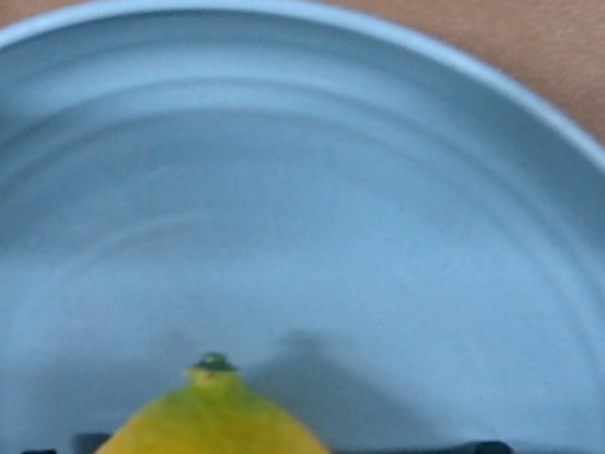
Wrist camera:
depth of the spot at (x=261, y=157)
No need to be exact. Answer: 131 mm
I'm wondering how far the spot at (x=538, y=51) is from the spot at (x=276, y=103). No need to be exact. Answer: 51 mm
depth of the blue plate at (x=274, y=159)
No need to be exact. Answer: 131 mm
